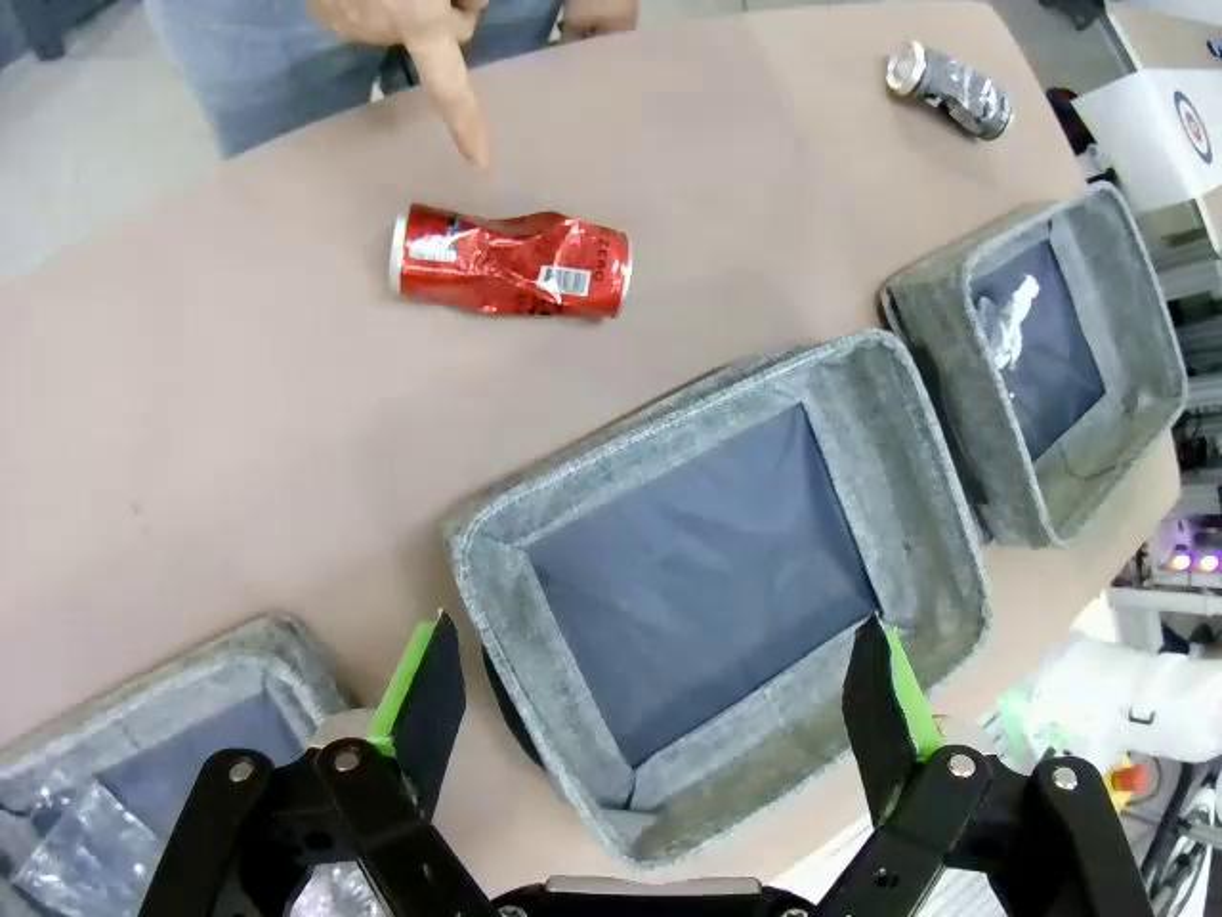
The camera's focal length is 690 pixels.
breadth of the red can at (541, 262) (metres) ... 0.055
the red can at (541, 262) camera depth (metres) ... 0.376
